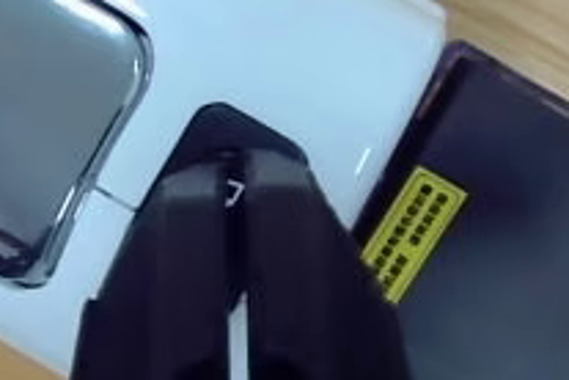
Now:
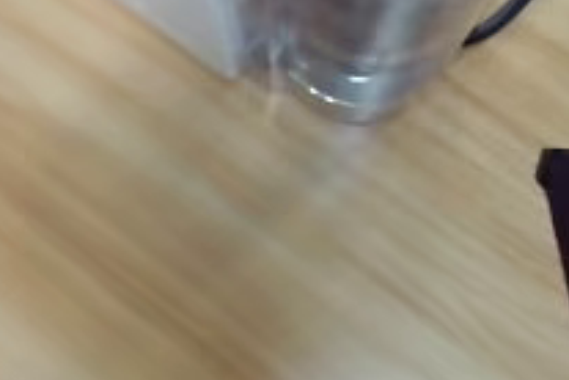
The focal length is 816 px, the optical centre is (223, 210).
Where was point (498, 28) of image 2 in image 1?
hidden
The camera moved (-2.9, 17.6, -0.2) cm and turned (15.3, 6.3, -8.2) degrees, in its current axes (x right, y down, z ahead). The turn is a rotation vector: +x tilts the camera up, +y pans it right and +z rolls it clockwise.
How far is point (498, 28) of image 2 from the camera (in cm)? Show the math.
Same point in image 1: hidden, so can't triangulate
Estimated depth ~ 33.4 cm
